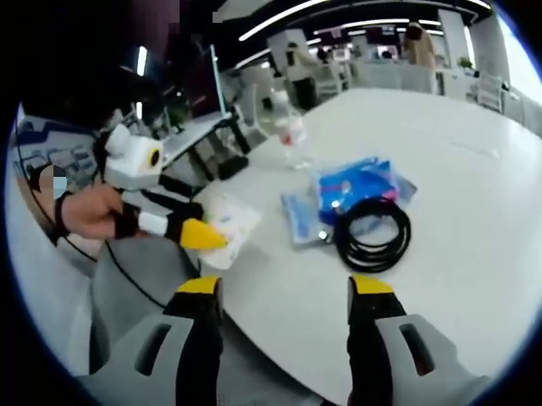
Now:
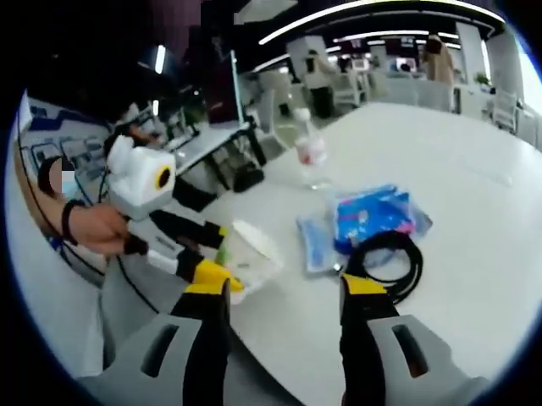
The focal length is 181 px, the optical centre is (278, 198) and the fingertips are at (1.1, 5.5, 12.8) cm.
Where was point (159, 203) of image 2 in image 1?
[148, 183]
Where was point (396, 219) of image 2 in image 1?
[379, 187]
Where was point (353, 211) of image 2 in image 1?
[336, 183]
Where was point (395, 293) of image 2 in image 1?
[386, 258]
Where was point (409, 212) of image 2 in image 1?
[392, 180]
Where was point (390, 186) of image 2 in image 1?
[371, 158]
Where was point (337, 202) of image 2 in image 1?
[319, 176]
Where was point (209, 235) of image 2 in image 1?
[196, 210]
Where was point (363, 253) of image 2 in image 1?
[349, 222]
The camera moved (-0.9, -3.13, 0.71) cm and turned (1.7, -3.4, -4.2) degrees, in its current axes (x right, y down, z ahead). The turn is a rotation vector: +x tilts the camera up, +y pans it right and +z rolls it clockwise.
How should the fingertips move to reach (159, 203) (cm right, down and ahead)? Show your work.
Match in image 1: (148, 183)
Lens distortion: too large to triangulate
Depth ≈ 17.2 cm
Right of the camera ≈ -13.4 cm
Down from the camera ≈ 0.5 cm
Offset = (right, down, depth) - fingertips = (-13.4, 0.5, 17.2) - (1.1, 5.5, 12.8) = (-14.5, -5.0, 4.4) cm
Between the fingers? no
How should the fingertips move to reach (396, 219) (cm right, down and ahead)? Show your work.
Match in image 1: (379, 187)
Lens distortion: too large to triangulate
Depth ≈ 23.7 cm
Right of the camera ≈ 18.5 cm
Down from the camera ≈ 3.2 cm
Offset = (right, down, depth) - fingertips = (18.5, 3.2, 23.7) - (1.1, 5.5, 12.8) = (17.4, -2.3, 10.9) cm
Between the fingers? no
